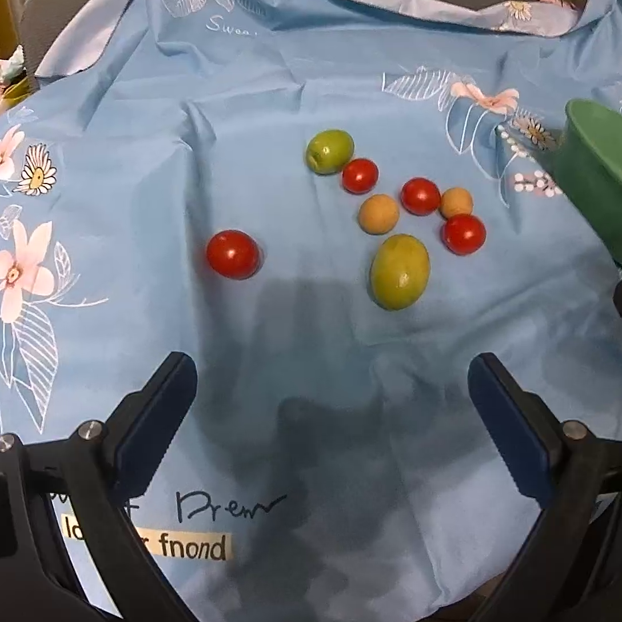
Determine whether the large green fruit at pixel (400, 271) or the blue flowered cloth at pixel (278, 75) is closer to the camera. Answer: the large green fruit
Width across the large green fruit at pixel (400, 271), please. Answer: 3.5 cm
